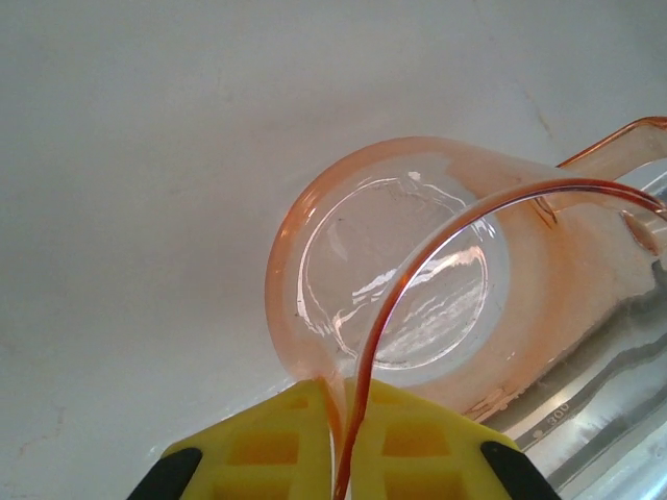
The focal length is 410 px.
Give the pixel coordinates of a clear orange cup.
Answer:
[417, 281]

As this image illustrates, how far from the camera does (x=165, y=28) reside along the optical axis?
16.4cm

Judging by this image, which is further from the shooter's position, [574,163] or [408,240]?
[574,163]

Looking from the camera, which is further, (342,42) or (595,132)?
(595,132)

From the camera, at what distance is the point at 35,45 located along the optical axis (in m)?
0.152

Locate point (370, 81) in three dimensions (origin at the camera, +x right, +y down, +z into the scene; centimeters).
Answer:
(1.7, -7.8, 18.9)

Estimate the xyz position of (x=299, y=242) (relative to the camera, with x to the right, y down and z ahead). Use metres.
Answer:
(-0.015, -0.003, 0.177)

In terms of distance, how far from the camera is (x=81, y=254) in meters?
0.158

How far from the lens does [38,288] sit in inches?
6.07

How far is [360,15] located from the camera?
187mm

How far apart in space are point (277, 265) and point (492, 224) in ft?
0.310

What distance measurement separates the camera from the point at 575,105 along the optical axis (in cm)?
22.2

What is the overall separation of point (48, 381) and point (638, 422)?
0.290 m

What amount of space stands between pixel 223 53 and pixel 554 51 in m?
0.173

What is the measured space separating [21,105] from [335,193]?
12.4cm

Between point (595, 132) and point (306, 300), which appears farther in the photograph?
point (595, 132)

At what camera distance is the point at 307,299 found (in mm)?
173

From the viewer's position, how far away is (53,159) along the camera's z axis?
0.507 feet
